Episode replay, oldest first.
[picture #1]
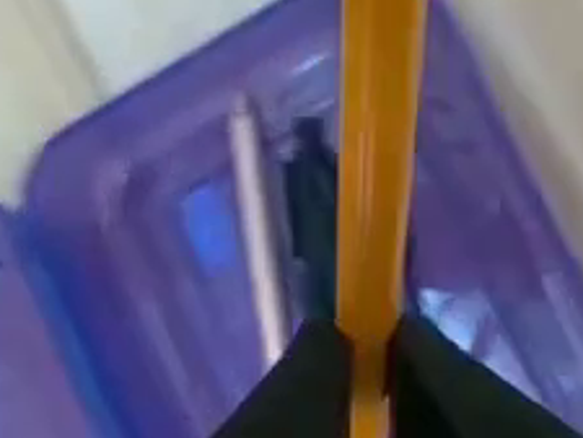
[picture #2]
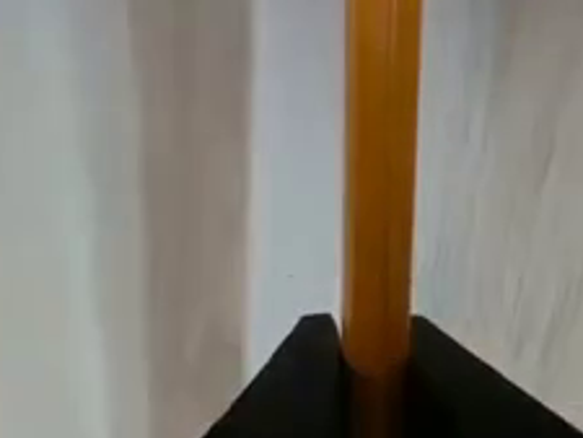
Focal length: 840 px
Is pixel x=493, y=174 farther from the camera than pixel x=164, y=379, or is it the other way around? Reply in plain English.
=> Out of pixel x=493, y=174 and pixel x=164, y=379, the one further from the camera is pixel x=164, y=379.
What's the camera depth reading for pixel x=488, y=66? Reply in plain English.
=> Along the camera's viewing axis, pixel x=488, y=66 is 16.7 cm out.
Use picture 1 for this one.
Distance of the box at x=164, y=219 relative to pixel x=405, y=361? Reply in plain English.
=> Pixel x=405, y=361 and the box at x=164, y=219 sit about 19.2 cm from each other.
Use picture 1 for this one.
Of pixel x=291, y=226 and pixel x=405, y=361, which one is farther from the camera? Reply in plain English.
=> Of pixel x=405, y=361 and pixel x=291, y=226, the one sitting further away is pixel x=291, y=226.
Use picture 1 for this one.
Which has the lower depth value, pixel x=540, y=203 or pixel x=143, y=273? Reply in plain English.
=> In the depth comparison of pixel x=540, y=203 and pixel x=143, y=273, the closer one is pixel x=540, y=203.
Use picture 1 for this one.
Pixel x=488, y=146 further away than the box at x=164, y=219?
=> no
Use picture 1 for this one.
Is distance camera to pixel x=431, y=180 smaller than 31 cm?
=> yes
